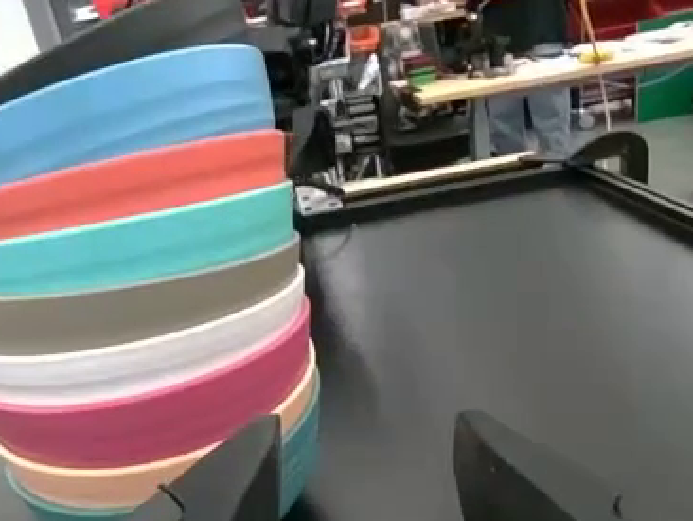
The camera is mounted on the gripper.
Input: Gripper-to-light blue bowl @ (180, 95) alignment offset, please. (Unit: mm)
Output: 50 to the left, then 58 up
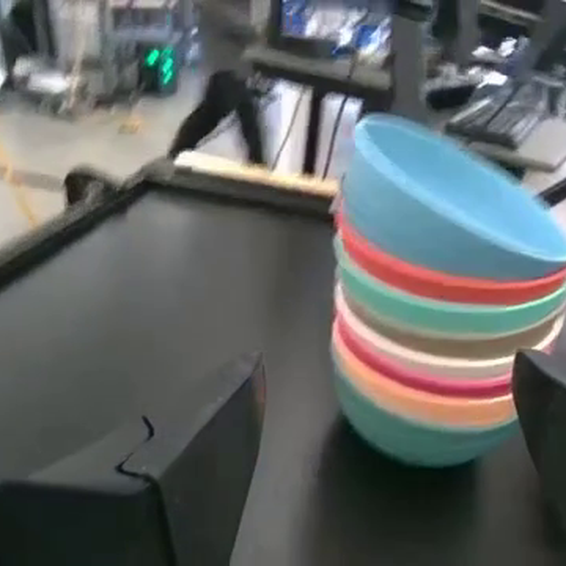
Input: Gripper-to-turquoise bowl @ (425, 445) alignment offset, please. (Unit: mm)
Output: 41 to the right, then 156 down
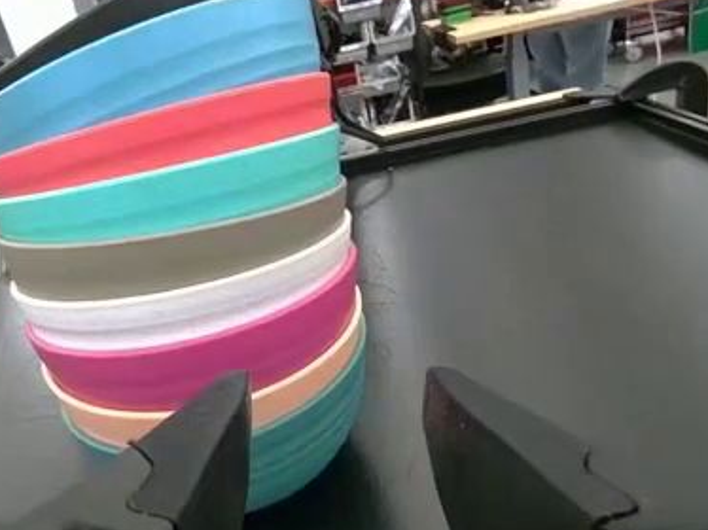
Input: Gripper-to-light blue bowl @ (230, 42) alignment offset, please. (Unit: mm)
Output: 26 to the left, then 61 up
